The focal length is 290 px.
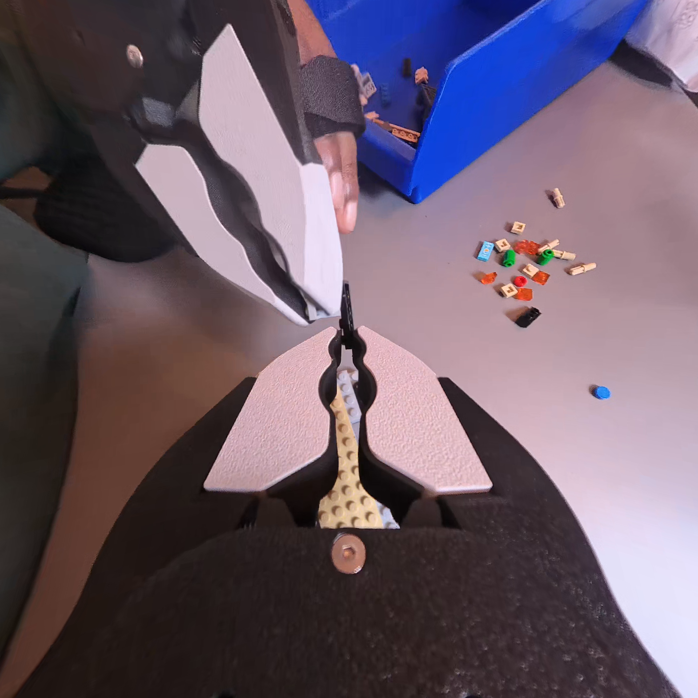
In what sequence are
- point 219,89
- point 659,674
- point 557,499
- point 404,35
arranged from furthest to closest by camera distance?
point 404,35 → point 219,89 → point 557,499 → point 659,674

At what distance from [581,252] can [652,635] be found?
0.227m

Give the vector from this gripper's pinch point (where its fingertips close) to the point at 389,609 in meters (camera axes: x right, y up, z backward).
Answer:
(0.006, -0.047, 0.101)

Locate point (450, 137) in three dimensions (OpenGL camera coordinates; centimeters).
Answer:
(7.0, 14.7, -20.3)

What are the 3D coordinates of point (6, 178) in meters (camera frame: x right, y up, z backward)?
(-0.281, 0.140, -0.240)

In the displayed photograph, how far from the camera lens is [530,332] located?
0.202 meters

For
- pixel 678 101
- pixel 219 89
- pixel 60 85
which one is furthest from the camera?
pixel 678 101

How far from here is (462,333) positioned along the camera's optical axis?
20.7cm

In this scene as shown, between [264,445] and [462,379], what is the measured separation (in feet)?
0.513

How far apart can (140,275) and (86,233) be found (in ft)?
0.194

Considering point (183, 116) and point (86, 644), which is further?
point (183, 116)

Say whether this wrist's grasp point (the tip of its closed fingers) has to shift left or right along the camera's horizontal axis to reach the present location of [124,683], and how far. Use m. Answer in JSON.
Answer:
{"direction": "left", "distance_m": 0.028}

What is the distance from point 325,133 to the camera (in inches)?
4.49

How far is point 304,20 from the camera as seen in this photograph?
0.109 m

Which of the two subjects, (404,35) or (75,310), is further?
(404,35)

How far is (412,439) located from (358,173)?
0.887ft

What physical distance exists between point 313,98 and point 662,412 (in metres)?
0.249

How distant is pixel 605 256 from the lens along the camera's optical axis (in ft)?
0.707

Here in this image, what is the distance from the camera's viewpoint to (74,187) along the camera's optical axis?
0.904 feet

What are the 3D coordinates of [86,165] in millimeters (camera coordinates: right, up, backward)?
(-252, 177, -281)

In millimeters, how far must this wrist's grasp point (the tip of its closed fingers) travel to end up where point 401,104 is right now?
288

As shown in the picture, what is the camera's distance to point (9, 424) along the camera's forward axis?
0.174 meters

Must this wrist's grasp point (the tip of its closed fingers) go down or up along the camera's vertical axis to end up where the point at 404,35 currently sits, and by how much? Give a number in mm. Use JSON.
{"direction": "up", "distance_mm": 346}

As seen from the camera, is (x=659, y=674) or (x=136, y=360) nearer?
(x=659, y=674)

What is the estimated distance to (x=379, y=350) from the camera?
108 mm

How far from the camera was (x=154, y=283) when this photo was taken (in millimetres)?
252

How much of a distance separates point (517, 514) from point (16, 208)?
47.0 centimetres
